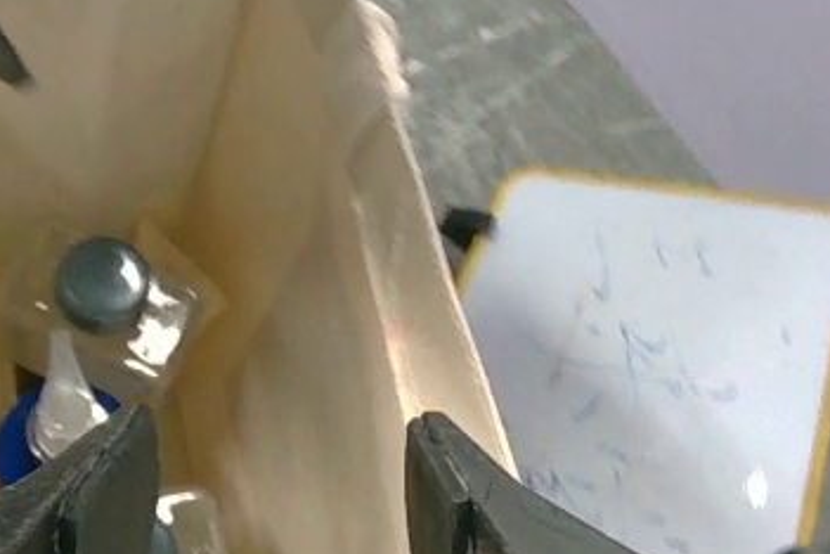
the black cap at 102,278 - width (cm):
3.4
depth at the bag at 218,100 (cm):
35.6
